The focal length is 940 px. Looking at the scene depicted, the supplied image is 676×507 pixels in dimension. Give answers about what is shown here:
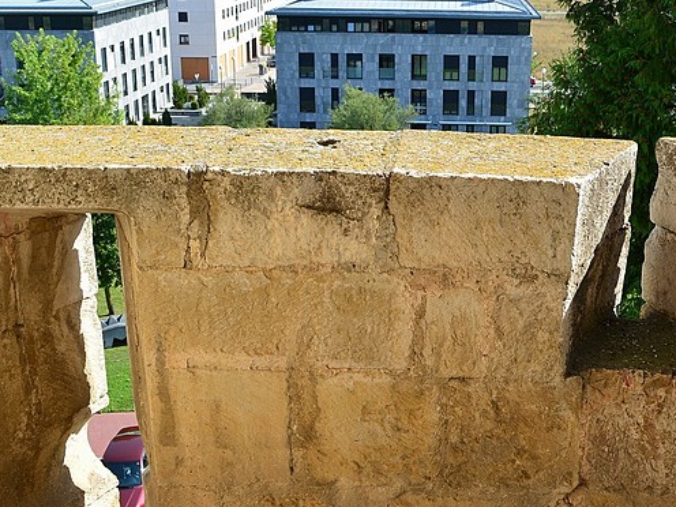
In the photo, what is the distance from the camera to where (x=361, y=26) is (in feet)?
167

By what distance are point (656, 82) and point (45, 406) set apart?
7786 millimetres

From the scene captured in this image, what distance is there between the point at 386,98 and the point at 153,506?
4535 centimetres

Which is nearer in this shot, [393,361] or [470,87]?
[393,361]

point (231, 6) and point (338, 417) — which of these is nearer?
point (338, 417)

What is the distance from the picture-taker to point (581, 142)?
323 centimetres

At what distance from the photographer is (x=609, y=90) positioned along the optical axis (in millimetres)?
10069

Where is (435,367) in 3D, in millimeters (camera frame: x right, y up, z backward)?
(294, -343, -2827)

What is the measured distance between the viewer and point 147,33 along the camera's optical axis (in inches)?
2327

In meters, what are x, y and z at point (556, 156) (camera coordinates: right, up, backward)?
(0.70, 0.31, -2.94)

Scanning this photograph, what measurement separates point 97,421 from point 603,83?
730 cm

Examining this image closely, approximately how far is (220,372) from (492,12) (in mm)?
47645

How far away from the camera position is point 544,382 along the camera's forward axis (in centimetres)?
283

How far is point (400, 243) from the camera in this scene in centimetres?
271

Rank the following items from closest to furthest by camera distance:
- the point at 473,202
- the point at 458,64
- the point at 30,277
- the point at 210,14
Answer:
the point at 473,202
the point at 30,277
the point at 458,64
the point at 210,14

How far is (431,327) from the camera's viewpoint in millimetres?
2783

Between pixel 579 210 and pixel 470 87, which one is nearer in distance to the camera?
pixel 579 210

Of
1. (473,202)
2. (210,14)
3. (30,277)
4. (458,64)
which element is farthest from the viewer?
(210,14)

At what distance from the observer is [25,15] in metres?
49.9

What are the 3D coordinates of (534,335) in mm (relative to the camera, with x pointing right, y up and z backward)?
(585, -245, -2762)

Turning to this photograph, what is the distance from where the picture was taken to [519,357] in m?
2.80

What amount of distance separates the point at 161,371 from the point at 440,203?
1.01m

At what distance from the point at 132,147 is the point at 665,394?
6.00 ft
